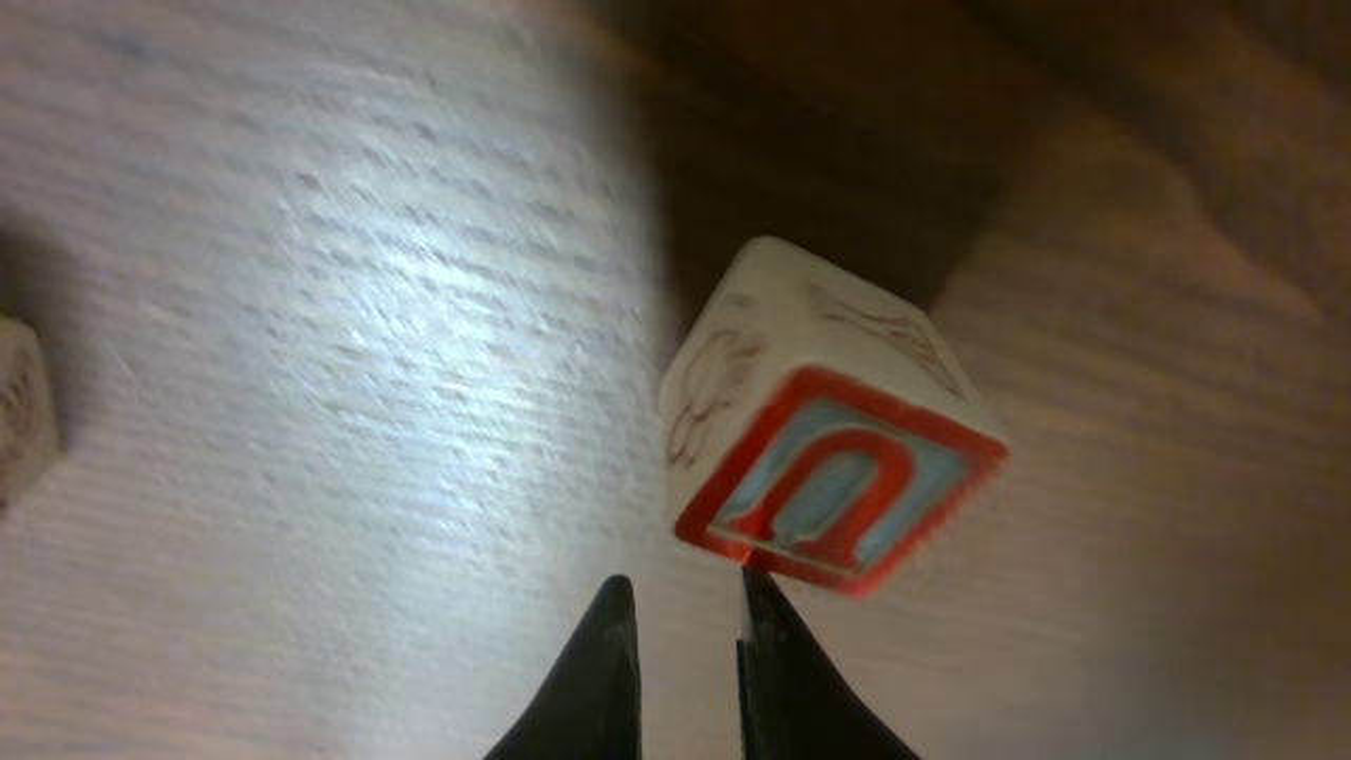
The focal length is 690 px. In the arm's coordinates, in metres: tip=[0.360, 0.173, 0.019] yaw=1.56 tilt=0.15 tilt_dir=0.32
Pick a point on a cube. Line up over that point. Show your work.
Cube: pixel (836, 440)
Going straight down, the gripper lands at: (661, 488)
Error right in the image ≈ 0.018 m
Error up in the image ≈ 0.035 m
Image right, in the arm's axes = (cos(yaw), sin(yaw)) = (cos(1.56), sin(1.56)) = (0.011, 1.000)
Image up, in the arm's axes = (-sin(yaw), cos(yaw)) = (-1.000, 0.011)
Move = error right × image right + error up × image up = 0.018 × (0.011, 1.000) + 0.035 × (-1.000, 0.011) = (-0.035, 0.018) m
New position = tip + move = (0.360, 0.173) + (-0.035, 0.018) = (0.325, 0.191) m
Distance to move = √((-0.035)² + 0.018²) = 0.039 m
Lined up already (within 0.02 m)? 0.039 ≥ 0.02, so no
